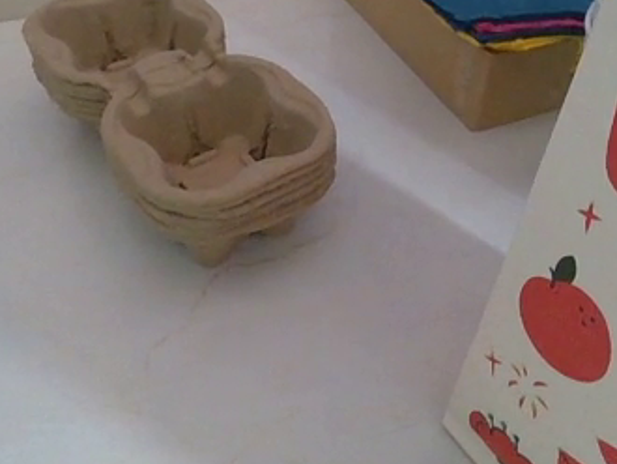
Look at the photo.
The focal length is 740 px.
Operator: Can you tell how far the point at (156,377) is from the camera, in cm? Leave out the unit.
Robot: 34.0
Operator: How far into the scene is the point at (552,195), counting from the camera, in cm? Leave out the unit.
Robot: 21.7
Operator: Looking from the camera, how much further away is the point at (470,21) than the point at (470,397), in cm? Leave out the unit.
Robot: 12.6
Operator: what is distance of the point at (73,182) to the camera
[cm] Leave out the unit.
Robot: 43.0
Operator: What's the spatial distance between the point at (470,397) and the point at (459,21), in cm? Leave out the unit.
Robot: 22.6
